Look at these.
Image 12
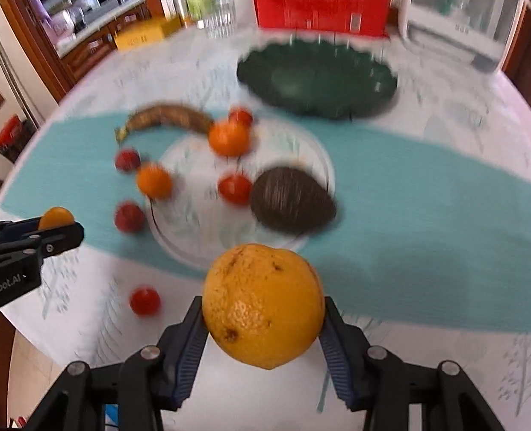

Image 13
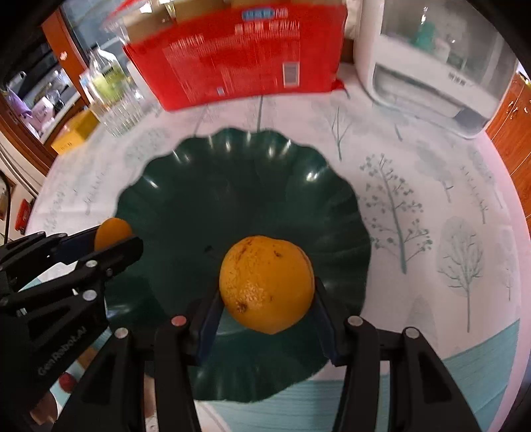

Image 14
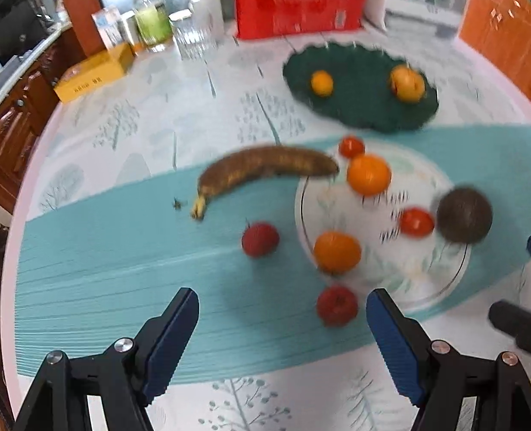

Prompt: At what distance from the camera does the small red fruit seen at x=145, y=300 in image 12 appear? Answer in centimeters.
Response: Along the camera's viewing axis, the small red fruit seen at x=145, y=300 in image 12 is 19.6 centimeters out.

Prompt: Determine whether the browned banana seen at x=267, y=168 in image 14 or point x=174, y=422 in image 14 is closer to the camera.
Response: Comparing the browned banana seen at x=267, y=168 in image 14 and point x=174, y=422 in image 14, the smaller distance from the camera belongs to point x=174, y=422 in image 14.

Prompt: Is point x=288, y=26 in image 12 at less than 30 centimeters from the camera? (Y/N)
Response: N

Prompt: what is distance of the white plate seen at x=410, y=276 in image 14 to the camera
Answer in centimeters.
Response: The z-distance from the camera to the white plate seen at x=410, y=276 in image 14 is 21.9 centimeters.

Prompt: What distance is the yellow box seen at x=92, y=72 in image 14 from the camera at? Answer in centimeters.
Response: The estimated depth of the yellow box seen at x=92, y=72 in image 14 from the camera is 41.4 centimeters.

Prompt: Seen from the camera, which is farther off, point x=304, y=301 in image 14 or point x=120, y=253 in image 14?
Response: Ranking point x=304, y=301 in image 14 and point x=120, y=253 in image 14 by depth, the farther comes out as point x=120, y=253 in image 14.

